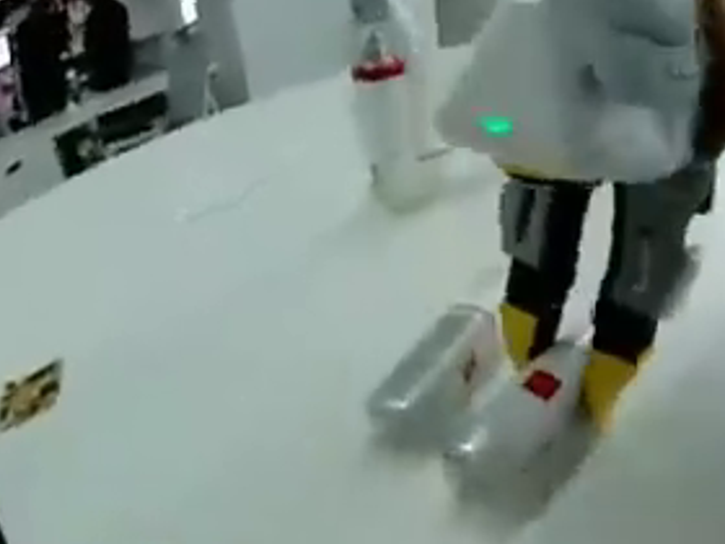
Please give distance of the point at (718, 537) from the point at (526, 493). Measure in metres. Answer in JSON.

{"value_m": 0.084}

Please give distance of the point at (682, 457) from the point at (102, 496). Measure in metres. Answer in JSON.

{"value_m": 0.299}

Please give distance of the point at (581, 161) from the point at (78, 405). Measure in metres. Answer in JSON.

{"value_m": 0.351}

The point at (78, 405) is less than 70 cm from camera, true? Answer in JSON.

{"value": true}

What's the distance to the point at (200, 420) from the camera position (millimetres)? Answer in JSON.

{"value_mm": 301}

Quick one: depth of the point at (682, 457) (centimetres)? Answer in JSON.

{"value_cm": 20.3}

